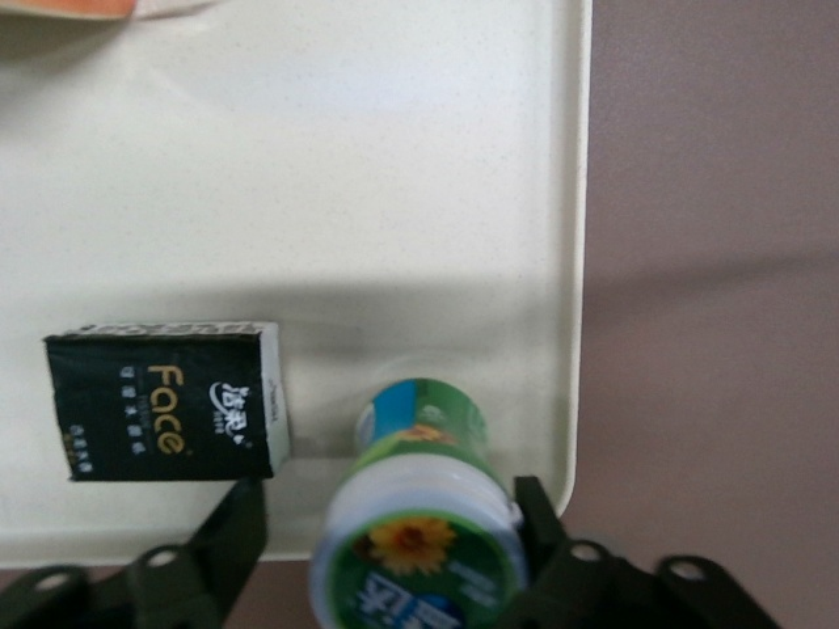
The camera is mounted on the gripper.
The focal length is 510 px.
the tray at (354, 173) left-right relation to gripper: left
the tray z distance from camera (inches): 7.1
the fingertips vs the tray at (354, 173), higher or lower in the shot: lower
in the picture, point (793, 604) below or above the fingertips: below
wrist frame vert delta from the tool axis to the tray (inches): 3.9 up
